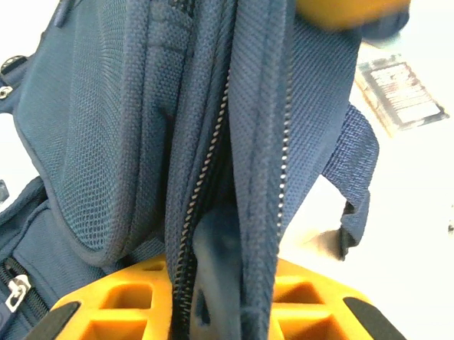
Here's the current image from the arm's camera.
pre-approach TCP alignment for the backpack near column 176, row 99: 1 centimeter left, then 5 centimeters up.
